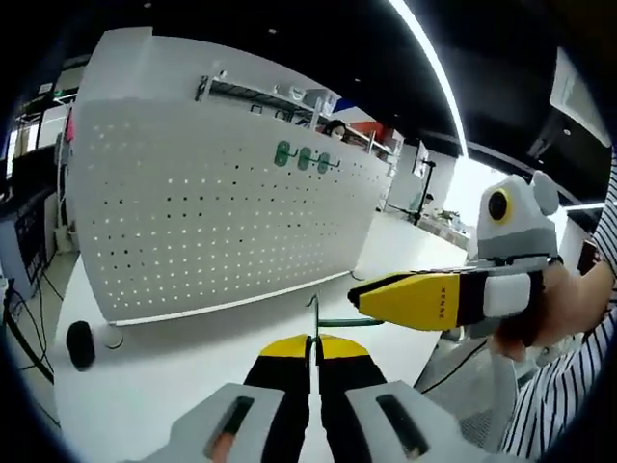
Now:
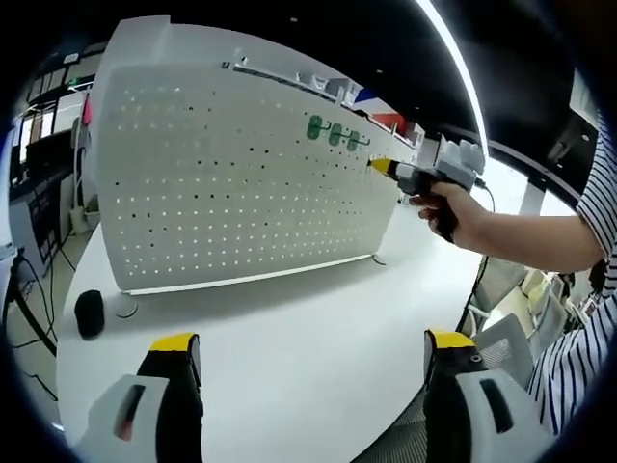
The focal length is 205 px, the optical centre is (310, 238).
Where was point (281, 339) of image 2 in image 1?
hidden
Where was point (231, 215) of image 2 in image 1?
[205, 247]
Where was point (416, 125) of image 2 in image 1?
[395, 132]
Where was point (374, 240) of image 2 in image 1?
[350, 258]
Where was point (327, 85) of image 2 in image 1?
[305, 96]
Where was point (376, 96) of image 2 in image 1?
[354, 105]
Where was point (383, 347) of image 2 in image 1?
hidden
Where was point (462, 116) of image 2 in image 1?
[441, 121]
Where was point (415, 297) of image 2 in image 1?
hidden
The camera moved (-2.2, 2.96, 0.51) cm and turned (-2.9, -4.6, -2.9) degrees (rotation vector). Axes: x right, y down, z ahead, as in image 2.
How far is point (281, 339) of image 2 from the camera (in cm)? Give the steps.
Same point in image 1: hidden, so can't triangulate
Depth by eye ≈ 30.3 cm
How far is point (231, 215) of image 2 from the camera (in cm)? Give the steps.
Same point in image 1: (205, 247)
Lens distortion: too large to triangulate
Depth by eye ≈ 31.9 cm
